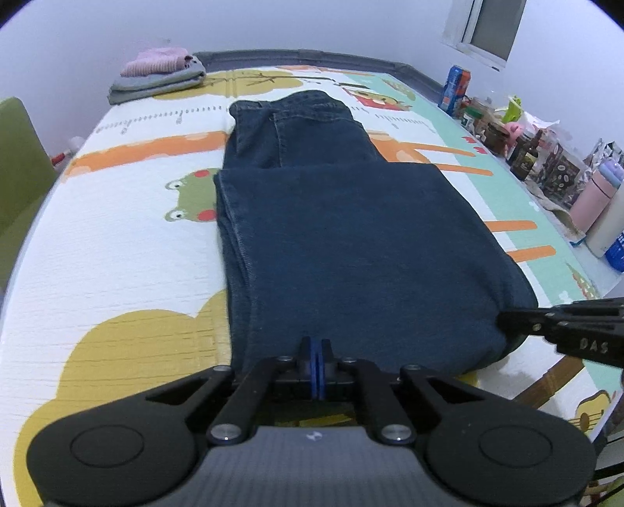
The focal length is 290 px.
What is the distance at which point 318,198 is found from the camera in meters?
0.284

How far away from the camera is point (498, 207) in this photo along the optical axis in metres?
0.434

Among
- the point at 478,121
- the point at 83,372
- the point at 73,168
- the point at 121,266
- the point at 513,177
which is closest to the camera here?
the point at 83,372

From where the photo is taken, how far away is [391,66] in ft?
5.558

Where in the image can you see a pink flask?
[593, 199]

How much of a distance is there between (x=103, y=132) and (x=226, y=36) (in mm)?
1559

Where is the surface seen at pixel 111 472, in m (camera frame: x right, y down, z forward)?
(-0.039, 0.039, 0.036)

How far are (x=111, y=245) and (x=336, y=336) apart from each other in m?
0.255

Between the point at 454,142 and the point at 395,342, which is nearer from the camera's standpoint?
the point at 395,342

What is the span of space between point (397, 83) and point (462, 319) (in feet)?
3.180

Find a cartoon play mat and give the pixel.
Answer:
(117,242)

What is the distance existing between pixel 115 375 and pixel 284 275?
163 millimetres

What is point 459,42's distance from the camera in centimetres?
125.8

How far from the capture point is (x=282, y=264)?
224 mm

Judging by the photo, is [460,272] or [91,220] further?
[91,220]

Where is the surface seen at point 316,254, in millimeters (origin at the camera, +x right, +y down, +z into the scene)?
(3, -15, 237)

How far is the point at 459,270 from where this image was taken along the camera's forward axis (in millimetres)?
240

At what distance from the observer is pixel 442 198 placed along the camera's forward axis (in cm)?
29.8

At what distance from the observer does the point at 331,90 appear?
627mm
